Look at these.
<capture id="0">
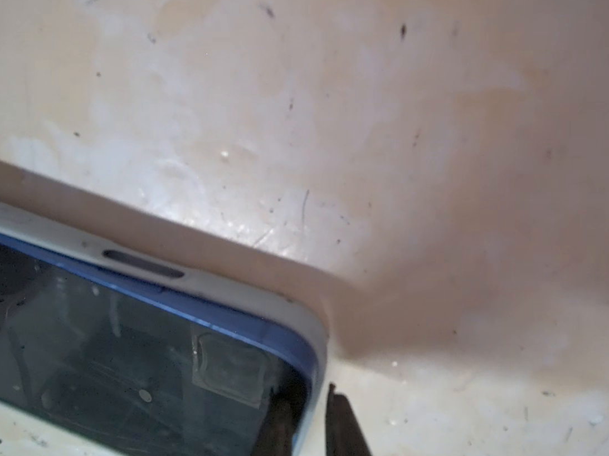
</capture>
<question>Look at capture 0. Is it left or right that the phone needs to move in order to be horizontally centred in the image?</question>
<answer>Right.</answer>
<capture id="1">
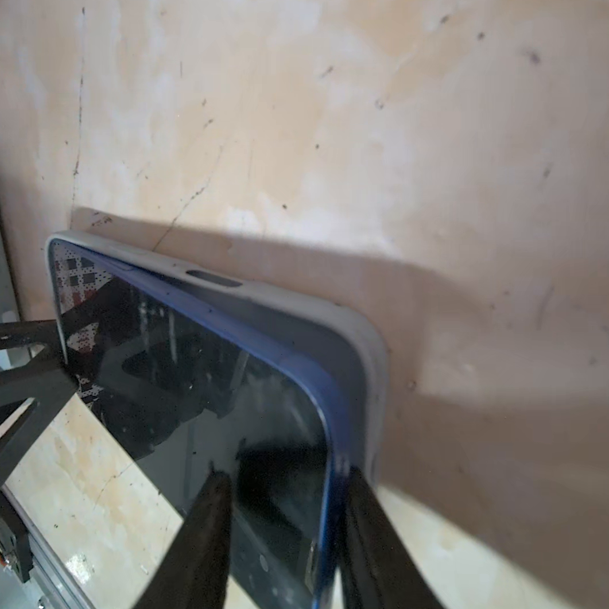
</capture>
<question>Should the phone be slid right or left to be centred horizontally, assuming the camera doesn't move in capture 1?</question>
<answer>Right.</answer>
